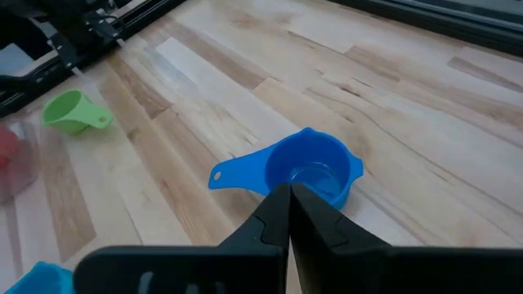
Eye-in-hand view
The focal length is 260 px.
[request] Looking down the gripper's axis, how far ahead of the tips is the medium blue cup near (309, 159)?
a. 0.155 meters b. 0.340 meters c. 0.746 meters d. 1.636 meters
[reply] a
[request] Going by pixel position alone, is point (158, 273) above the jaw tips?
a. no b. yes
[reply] a
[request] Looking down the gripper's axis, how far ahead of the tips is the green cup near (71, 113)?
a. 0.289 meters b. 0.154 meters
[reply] a
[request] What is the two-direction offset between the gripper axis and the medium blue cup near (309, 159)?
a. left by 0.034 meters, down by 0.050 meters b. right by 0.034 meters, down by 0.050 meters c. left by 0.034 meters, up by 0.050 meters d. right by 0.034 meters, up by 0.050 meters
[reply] b
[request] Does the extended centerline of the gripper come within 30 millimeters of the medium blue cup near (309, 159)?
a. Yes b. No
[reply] b
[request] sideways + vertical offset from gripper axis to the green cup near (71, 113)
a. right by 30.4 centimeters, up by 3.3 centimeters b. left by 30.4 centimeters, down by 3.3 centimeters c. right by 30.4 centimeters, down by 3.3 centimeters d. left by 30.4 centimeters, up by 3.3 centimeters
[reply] b
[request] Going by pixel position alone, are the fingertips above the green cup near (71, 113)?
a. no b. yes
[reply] a
